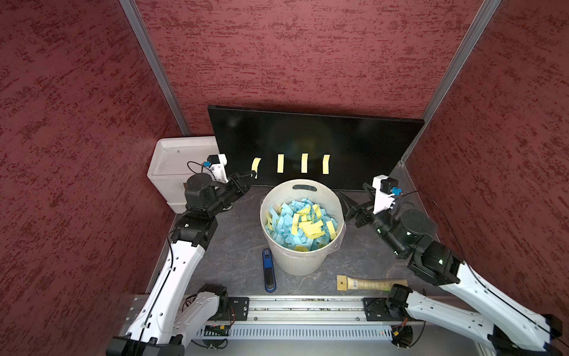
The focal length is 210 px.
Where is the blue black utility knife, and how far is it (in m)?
(268, 261), 0.830 m
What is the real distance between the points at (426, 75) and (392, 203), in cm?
72.0
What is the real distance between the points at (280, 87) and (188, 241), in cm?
73.5
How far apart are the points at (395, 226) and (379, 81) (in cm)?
70.7
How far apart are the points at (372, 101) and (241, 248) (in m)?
0.880
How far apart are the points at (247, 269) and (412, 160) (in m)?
1.023
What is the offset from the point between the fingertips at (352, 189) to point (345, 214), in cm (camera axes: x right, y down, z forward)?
-3.2, 6.3, -4.7
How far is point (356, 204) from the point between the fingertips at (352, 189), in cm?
9.2
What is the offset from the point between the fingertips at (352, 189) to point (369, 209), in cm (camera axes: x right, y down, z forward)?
1.5, 4.3, -9.3
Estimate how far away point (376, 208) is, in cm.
52.3
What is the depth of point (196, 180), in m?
0.509
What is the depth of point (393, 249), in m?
0.493
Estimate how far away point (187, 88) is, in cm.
95.7
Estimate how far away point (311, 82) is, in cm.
92.5
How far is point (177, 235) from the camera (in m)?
0.484
